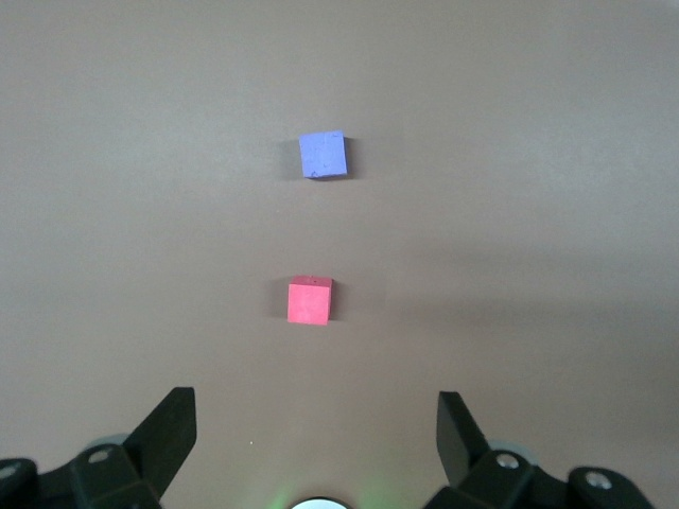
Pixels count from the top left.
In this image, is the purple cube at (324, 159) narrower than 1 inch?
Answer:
no
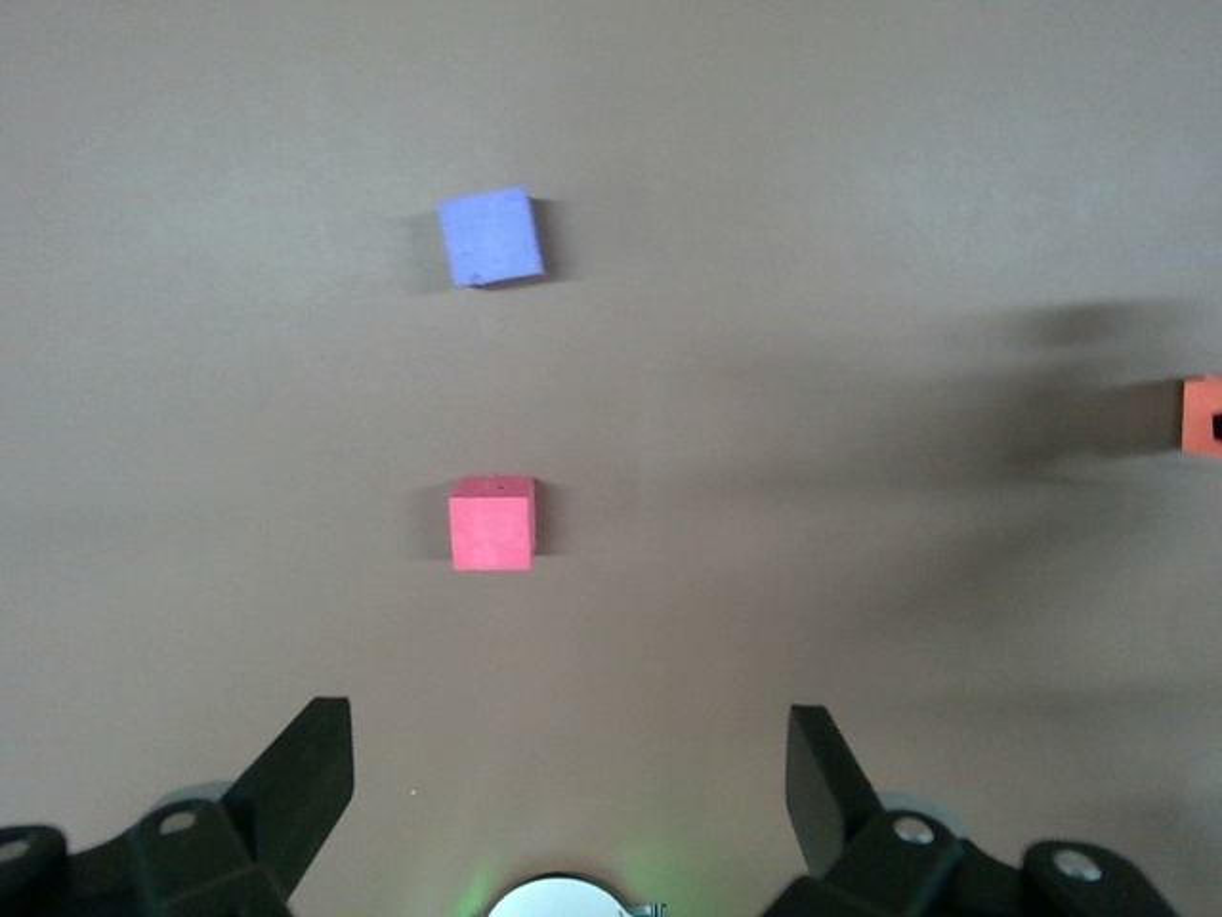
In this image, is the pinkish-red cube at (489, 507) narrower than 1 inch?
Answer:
no
